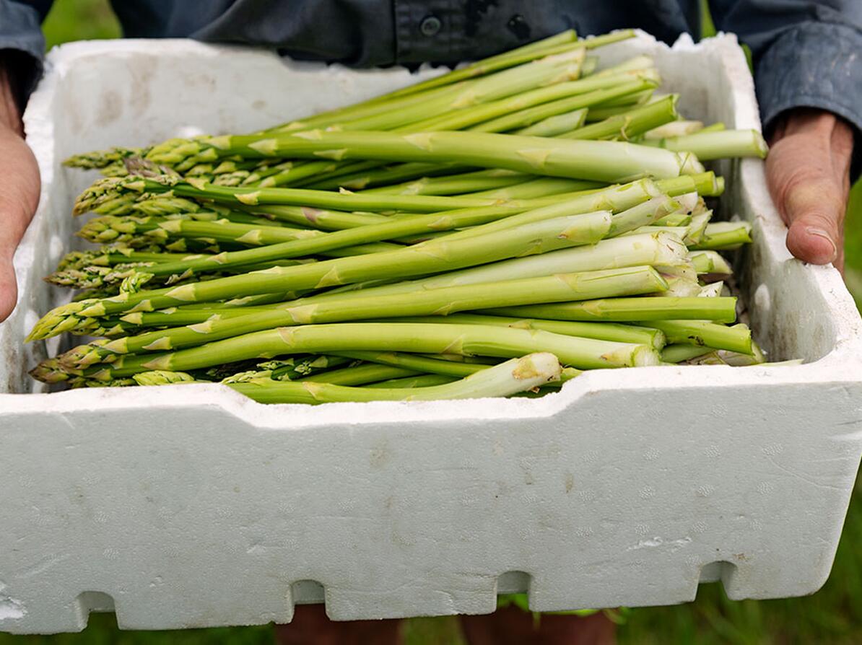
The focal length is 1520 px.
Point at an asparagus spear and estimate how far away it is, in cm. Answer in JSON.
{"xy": [390, 310], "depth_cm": 58.1}
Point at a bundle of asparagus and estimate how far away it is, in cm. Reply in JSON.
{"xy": [417, 243], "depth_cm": 61.3}
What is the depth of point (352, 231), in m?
0.602
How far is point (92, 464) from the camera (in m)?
0.527
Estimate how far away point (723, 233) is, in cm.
63.1
